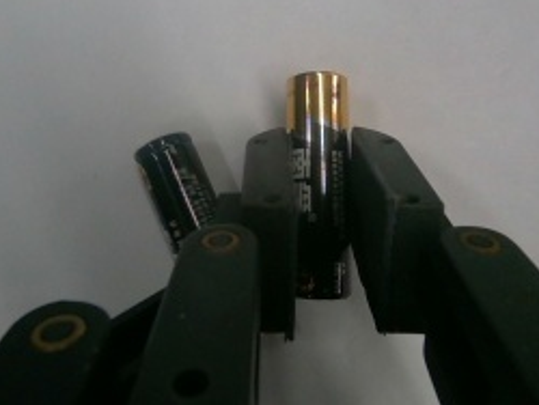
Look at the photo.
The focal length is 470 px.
Q1. need width of the gold cap
(Unit: mm)
A1. 12 millimetres.

Q2. What distance separates the battery seen at 182,194 from the camera?
[A] 43 millimetres
[B] 104 millimetres
[C] 66 millimetres
A2. B

